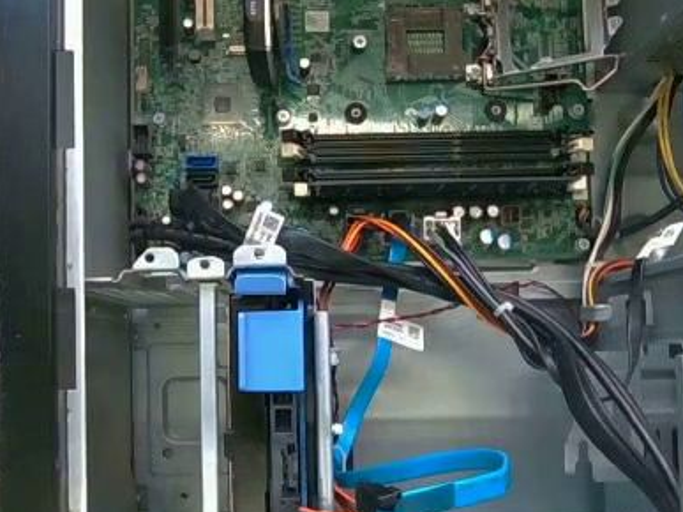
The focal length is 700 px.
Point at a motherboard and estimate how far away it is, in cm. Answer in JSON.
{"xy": [352, 52], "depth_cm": 37.6}
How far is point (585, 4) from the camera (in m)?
0.36
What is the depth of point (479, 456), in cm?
24.6
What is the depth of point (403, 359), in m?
0.39
